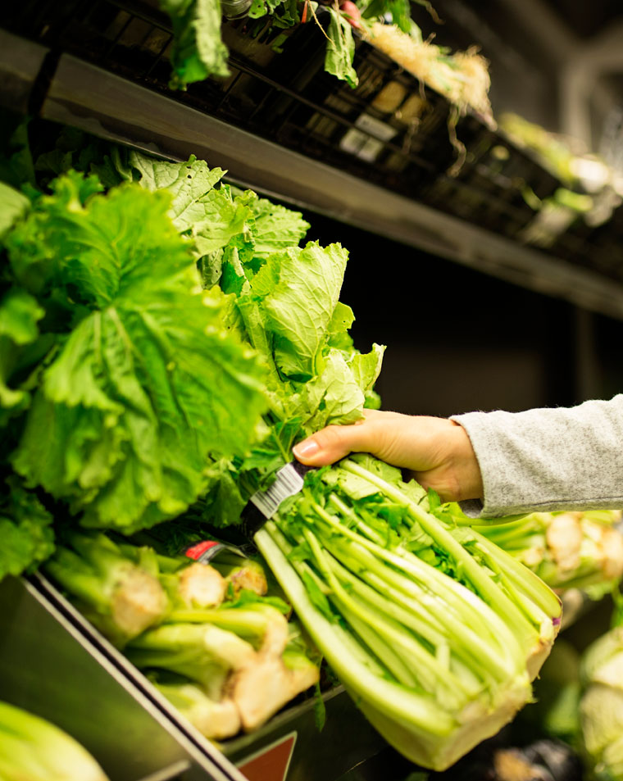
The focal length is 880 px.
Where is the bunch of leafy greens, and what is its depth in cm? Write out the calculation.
Position in the image: (361, 512)
Edges: (188, 163), (479, 738)
Size in pixels = sqrt((479 - 188)^2 + (738 - 163)^2) = 644 px
Actual size ≈ 43.0 cm
Depth = focal length * actual size / size in pixels = 880 * 43.0 / 644 = 58.8 cm
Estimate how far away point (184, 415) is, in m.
0.504
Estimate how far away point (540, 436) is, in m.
0.696
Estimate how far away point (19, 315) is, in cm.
48.8
